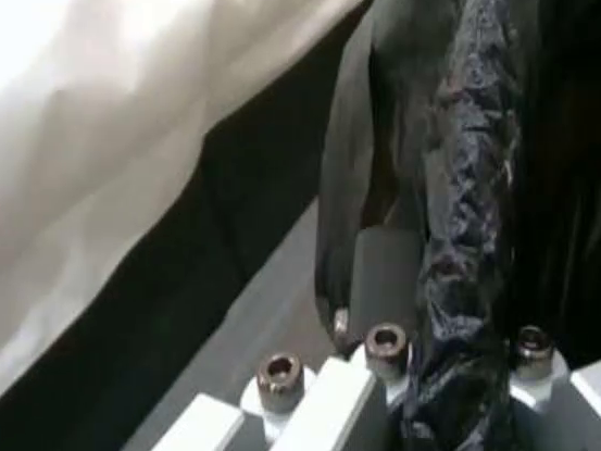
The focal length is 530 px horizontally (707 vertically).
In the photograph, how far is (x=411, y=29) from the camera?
138 mm

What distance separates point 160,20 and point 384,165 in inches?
7.41

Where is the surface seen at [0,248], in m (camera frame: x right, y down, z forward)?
(-0.128, 0.007, 0.254)

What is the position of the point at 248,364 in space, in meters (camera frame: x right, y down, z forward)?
(-0.038, 0.079, 0.421)

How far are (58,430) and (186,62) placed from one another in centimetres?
17.2

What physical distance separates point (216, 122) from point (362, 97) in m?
0.235

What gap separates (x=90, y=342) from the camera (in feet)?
1.113

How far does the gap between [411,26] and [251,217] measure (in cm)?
31.8

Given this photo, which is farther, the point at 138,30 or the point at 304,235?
the point at 304,235

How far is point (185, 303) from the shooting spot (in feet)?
1.299

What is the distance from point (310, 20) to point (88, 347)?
0.772 ft

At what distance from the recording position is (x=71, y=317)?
296 mm

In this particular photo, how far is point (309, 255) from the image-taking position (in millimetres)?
481

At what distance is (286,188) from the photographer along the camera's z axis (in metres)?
0.479

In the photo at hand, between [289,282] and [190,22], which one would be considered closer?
[190,22]

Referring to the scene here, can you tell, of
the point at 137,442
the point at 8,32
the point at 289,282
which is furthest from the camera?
the point at 289,282

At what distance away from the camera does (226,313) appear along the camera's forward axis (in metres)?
0.430

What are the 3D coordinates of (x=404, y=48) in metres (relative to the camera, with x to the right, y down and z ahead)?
(0.028, -0.036, 0.140)

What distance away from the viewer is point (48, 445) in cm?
32.3

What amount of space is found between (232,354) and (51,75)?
0.687 ft

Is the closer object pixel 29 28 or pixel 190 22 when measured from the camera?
pixel 29 28

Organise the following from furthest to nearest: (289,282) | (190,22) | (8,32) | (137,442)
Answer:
(289,282)
(137,442)
(190,22)
(8,32)

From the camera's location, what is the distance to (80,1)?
26.4cm
